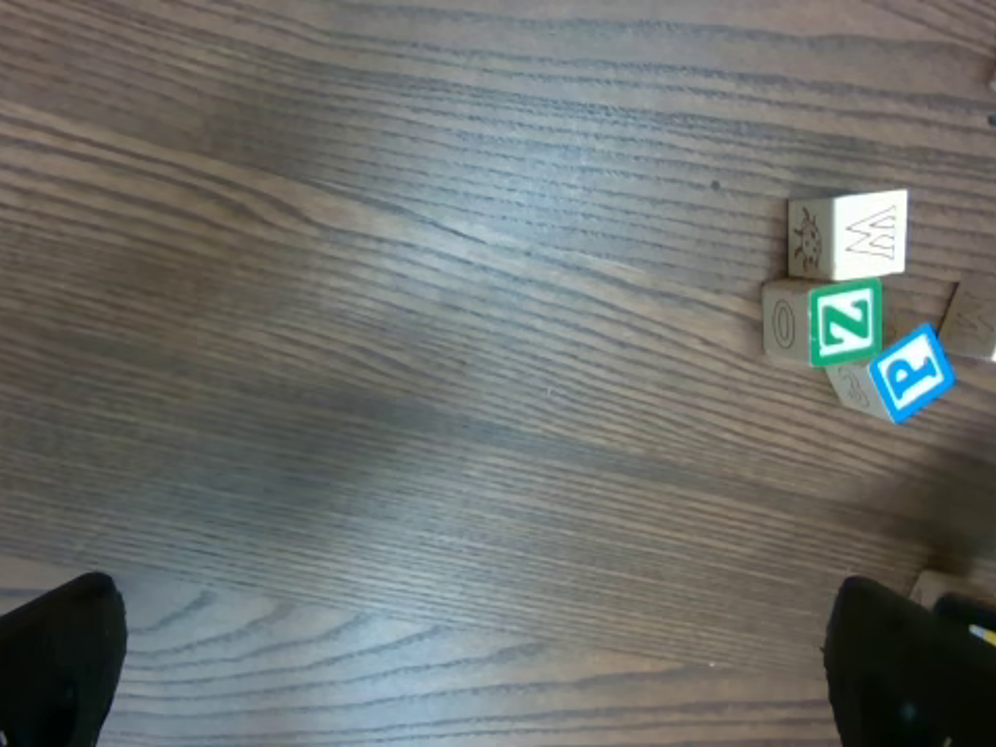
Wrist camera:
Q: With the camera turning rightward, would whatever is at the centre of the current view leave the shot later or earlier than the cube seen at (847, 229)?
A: earlier
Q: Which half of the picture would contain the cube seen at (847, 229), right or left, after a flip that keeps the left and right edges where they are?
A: right
